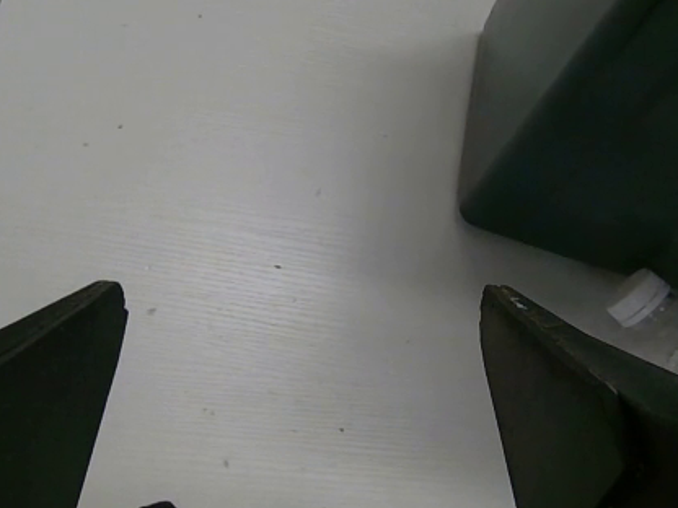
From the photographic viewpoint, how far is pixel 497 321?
0.137 metres

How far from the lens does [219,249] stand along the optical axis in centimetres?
43.0

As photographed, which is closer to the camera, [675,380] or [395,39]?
[675,380]

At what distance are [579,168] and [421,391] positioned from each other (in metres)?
0.172

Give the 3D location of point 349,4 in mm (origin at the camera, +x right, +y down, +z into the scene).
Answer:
(9, -213, 536)

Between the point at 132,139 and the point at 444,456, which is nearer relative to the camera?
the point at 444,456

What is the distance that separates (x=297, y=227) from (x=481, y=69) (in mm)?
195

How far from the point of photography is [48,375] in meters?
0.110

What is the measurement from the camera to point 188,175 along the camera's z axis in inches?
17.55

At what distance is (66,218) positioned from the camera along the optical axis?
416mm

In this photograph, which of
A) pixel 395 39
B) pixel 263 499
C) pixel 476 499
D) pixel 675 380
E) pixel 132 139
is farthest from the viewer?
pixel 395 39

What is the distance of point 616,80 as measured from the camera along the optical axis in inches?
11.72

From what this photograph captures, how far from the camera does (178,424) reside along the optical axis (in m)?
0.385

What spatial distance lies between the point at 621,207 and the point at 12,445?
1.242 ft

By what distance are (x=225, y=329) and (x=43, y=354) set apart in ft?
1.007

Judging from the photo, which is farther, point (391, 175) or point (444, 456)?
point (391, 175)

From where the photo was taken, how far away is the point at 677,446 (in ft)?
0.225

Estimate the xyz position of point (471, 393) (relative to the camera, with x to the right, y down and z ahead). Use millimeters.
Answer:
(88, 92, 430)

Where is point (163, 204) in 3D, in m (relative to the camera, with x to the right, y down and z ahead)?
(-0.120, -0.034, 0.434)

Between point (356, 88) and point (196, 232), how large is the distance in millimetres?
176

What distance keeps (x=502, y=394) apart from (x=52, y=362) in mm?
87

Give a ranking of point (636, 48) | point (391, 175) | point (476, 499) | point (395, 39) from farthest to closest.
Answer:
1. point (395, 39)
2. point (391, 175)
3. point (476, 499)
4. point (636, 48)

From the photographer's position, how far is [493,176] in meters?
0.411
